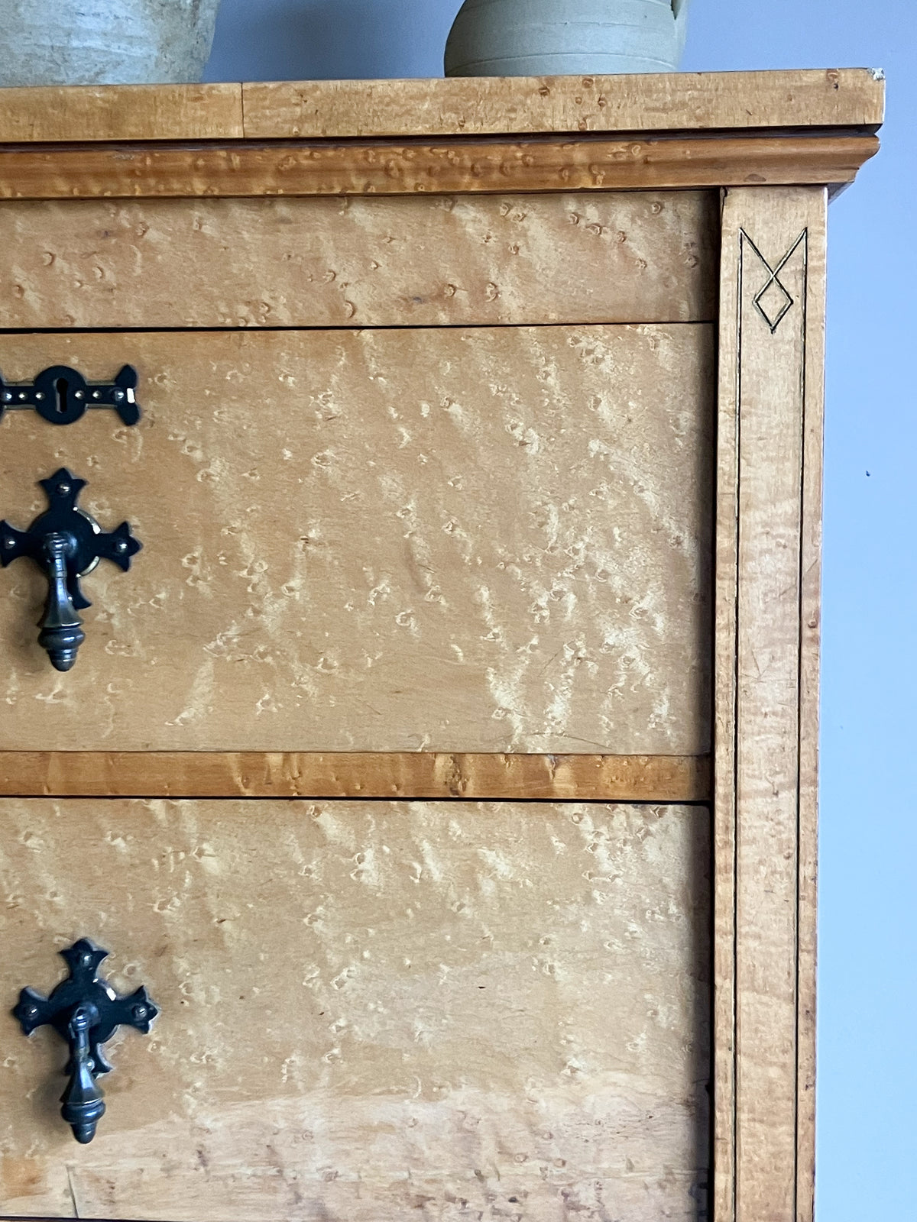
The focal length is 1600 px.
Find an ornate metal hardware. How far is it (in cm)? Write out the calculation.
Location: (83, 1028)
Opposite edges: (83, 1142), (85, 938)
Span in the image = sqrt((85 - 83)^2 + (1142 - 938)^2) = 204 px
Actual span ≈ 9.5 cm
Depth = focal length * actual span / span in the image = 1600 * 9.5 / 204 = 74.5 cm
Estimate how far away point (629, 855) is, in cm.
73.2
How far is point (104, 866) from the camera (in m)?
0.745
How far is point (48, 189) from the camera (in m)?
0.714
